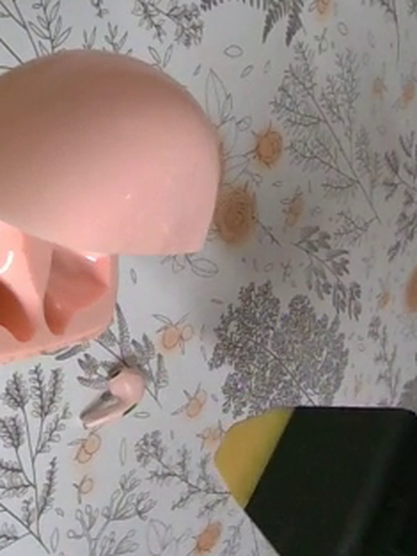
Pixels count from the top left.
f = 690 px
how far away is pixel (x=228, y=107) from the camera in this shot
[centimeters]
~31.6 centimetres

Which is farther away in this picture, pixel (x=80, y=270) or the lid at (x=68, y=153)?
pixel (x=80, y=270)

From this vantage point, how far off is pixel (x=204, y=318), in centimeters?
~34.3 centimetres

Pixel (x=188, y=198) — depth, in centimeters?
~7.1 centimetres

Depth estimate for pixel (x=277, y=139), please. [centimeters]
~35.1 centimetres

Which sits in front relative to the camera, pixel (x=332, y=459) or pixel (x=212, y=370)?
pixel (x=332, y=459)

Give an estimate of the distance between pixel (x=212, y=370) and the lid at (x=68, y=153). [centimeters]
~30.4 centimetres

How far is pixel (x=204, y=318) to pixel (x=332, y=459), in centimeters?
~14.6 centimetres

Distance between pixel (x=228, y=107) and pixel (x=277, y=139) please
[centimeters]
~4.4 centimetres

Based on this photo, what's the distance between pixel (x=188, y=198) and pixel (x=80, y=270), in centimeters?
~2.9 centimetres

